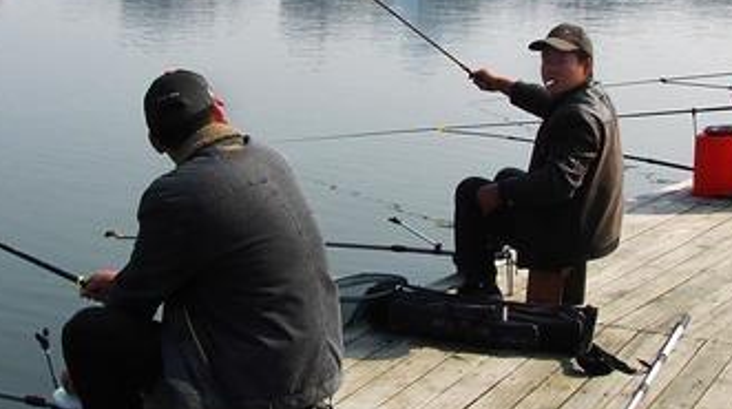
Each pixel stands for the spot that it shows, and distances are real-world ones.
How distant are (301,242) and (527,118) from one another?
14.7 m

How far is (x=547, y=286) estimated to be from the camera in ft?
21.6

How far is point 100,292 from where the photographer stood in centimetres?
463

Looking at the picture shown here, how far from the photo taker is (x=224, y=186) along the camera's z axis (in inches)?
161

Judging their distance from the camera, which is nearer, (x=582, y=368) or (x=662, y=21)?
(x=582, y=368)

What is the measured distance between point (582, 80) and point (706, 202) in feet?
12.5

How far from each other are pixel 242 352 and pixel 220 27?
91.3 feet

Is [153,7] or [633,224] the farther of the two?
[153,7]

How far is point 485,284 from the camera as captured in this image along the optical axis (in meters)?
6.83

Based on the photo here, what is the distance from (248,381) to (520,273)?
3.69m

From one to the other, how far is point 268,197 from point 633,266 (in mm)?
4261

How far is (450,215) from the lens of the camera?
43.1ft

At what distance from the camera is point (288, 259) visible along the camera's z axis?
4194 mm

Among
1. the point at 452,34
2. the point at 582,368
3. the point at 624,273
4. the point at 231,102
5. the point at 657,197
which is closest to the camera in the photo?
the point at 582,368

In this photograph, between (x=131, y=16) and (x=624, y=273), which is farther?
(x=131, y=16)

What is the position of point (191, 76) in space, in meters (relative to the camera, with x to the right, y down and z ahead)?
(-0.52, -0.38, 4.31)

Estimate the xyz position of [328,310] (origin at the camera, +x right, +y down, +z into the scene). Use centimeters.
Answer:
(-11, 32, 438)

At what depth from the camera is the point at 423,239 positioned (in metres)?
10.8

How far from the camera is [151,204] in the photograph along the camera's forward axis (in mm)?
4117

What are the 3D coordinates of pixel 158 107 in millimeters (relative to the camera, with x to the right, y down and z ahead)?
(-604, -283, 4228)

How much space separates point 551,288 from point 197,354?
2.67m

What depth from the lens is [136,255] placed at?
4.22 m

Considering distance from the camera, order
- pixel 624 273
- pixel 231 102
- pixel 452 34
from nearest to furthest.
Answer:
pixel 624 273
pixel 231 102
pixel 452 34
